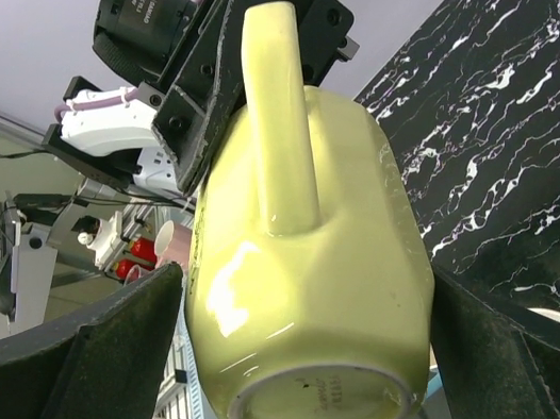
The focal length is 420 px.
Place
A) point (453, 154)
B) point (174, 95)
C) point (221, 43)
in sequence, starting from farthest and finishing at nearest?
point (453, 154), point (174, 95), point (221, 43)

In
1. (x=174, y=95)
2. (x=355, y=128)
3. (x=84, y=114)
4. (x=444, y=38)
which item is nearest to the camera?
(x=355, y=128)

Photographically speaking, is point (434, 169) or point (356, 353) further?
point (434, 169)

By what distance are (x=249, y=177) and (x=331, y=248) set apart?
0.033 m

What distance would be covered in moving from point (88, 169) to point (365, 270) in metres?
0.500

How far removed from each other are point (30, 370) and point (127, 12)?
24.9 centimetres

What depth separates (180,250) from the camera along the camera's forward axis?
36.33 inches

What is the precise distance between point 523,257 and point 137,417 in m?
0.464

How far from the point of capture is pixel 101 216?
151.7cm

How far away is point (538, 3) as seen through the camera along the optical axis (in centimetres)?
56.7

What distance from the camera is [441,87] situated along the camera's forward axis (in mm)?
644

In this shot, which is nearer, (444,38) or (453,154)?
(453,154)

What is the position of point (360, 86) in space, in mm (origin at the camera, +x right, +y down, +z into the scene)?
(158, -241, 811)

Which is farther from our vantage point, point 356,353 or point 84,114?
point 84,114

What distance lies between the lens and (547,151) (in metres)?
0.477

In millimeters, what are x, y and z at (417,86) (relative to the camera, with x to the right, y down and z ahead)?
(230, -205, 685)

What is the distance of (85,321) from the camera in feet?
0.303

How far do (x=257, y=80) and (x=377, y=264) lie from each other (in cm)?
5.5

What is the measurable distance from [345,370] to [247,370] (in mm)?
22

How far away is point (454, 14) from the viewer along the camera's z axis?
684 mm

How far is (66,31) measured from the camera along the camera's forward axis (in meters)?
0.671

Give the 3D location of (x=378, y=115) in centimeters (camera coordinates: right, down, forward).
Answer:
(17.5, -16.7, 73.3)

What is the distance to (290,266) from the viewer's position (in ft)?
0.315
